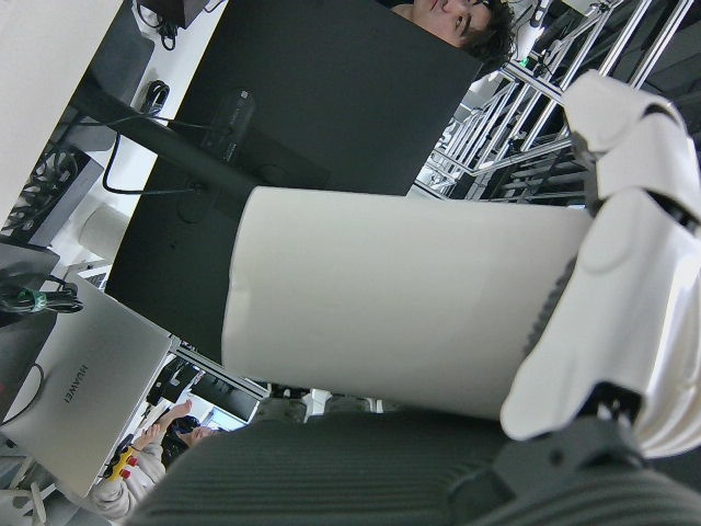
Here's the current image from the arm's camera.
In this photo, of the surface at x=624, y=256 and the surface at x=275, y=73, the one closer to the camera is the surface at x=624, y=256.
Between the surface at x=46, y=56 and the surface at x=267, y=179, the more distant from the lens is the surface at x=267, y=179.
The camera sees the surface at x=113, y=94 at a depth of 622 mm.
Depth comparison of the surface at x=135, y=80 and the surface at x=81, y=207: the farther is the surface at x=81, y=207.
